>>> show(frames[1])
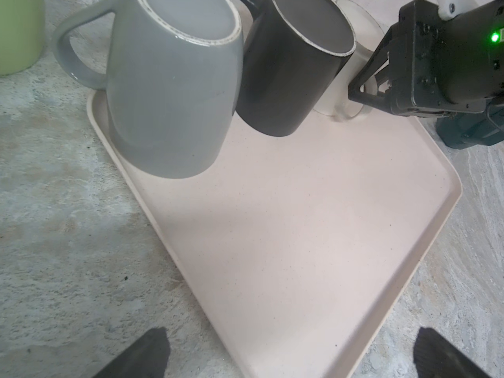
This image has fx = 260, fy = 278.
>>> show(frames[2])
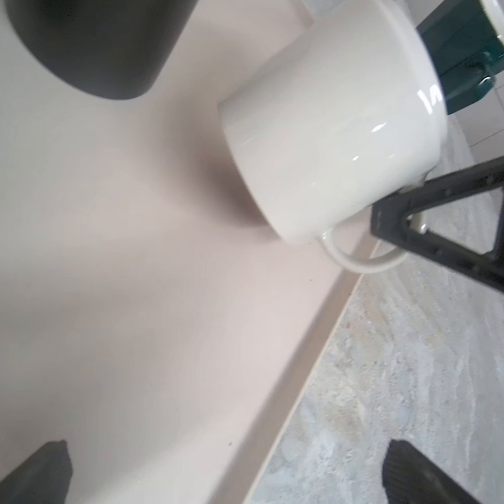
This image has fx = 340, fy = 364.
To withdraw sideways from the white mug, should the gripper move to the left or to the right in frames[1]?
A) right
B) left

B) left

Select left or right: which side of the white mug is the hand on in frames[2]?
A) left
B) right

A) left

